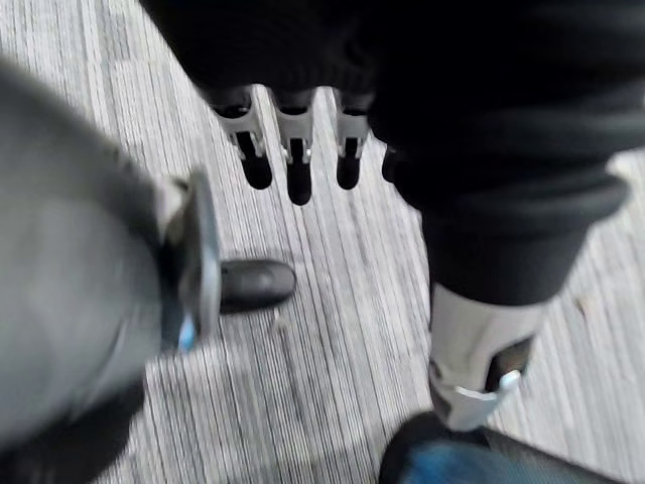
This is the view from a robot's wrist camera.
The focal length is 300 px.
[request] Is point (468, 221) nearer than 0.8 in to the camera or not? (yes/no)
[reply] No.
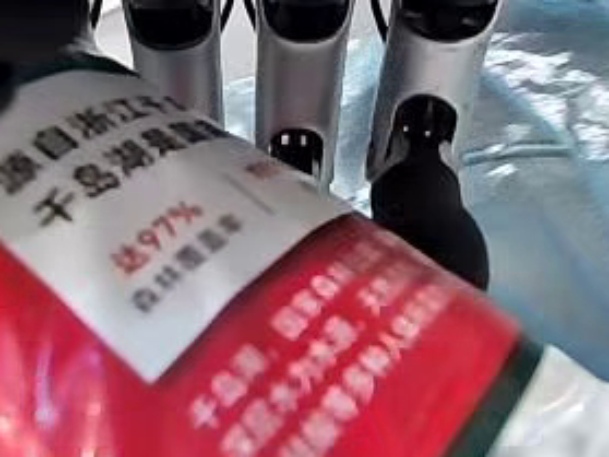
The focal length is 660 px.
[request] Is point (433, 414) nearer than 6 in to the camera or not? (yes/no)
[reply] Yes.
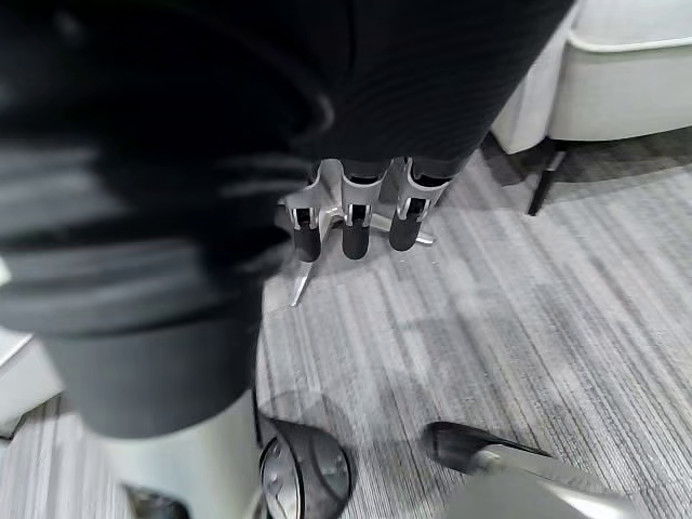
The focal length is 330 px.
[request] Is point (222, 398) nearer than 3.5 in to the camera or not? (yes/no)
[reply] Yes.
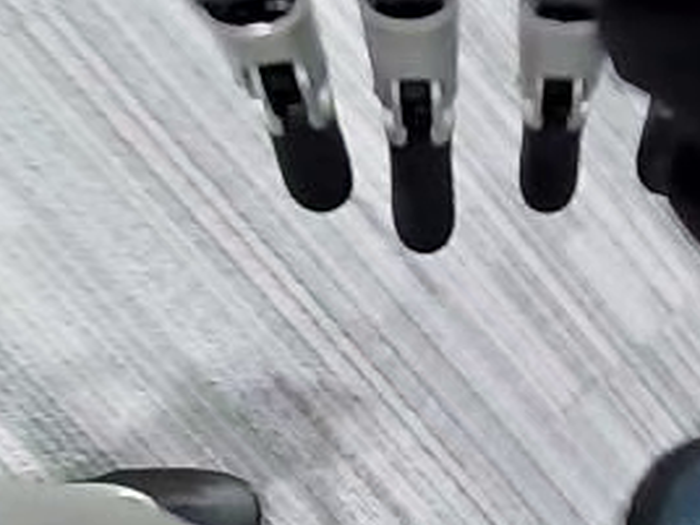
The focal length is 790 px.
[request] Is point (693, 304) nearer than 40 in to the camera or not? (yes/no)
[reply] Yes.
